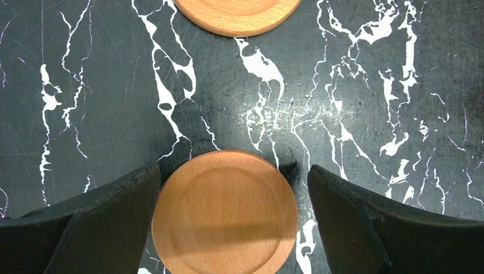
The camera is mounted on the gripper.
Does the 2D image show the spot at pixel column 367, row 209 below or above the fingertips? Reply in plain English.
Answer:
In the 2D image, the spot at pixel column 367, row 209 is below the fingertips.
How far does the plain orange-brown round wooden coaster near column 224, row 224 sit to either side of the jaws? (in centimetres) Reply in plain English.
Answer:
The left/right gap between the gripper fingers and the plain orange-brown round wooden coaster near column 224, row 224 measures 0.5 cm left.
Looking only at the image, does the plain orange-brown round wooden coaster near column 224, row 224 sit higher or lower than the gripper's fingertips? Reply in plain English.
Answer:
The plain orange-brown round wooden coaster near column 224, row 224 is lower in the image.
